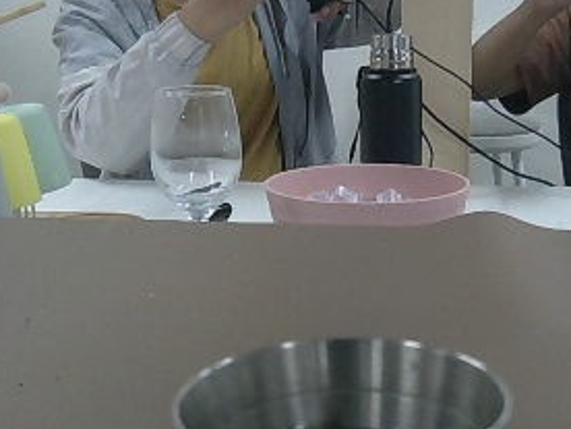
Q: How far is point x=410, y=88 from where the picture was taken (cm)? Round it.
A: 106 cm.
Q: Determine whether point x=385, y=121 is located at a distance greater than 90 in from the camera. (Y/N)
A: N.
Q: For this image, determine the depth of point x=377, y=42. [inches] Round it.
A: 43 in.
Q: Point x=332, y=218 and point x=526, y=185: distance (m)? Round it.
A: 0.62 m.
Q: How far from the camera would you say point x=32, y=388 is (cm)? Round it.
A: 44 cm.
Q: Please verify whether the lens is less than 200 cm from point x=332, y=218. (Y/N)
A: Y.
